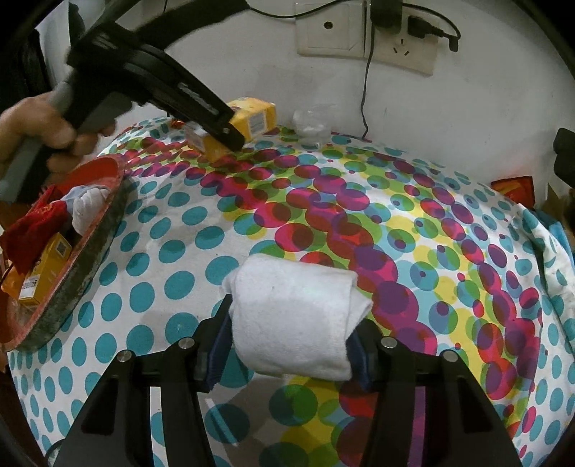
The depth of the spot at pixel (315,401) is 9.2 cm.
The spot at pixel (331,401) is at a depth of 9.1 cm.
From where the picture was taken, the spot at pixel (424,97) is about 18.3 cm away.
